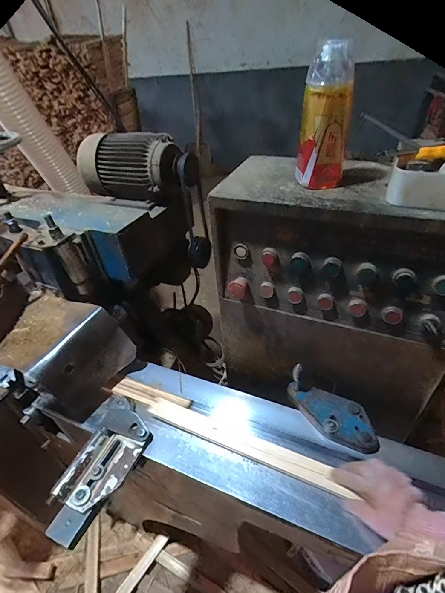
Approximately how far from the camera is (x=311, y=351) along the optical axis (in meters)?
0.671

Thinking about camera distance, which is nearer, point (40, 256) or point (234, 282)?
point (234, 282)

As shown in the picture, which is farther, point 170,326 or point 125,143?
point 170,326

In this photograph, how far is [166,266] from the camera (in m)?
1.085

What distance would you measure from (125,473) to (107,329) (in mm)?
305

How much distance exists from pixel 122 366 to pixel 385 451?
58.8 centimetres

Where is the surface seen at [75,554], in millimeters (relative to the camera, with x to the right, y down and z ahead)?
(-537, 943, 1165)

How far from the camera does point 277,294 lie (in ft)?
2.028

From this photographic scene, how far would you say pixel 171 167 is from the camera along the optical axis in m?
0.834

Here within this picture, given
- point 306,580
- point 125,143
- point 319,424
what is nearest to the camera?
point 319,424

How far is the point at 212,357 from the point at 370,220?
94.5 cm

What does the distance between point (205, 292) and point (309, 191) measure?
0.970 meters

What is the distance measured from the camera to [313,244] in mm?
525

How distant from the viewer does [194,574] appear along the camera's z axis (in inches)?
43.59

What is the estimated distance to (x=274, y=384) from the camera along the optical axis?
0.796 meters

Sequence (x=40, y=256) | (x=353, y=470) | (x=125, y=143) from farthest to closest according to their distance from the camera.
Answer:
(x=125, y=143) > (x=40, y=256) > (x=353, y=470)

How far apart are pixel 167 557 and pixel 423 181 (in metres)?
1.389

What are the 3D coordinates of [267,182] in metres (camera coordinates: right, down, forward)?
(0.080, -0.202, 0.565)

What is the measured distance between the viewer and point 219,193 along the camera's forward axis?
0.547 metres

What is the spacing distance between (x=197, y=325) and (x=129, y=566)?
0.889m

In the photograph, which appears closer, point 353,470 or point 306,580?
point 353,470

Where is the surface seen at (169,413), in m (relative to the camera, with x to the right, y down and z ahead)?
(-0.115, 0.256, 0.700)

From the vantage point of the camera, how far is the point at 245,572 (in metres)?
1.089
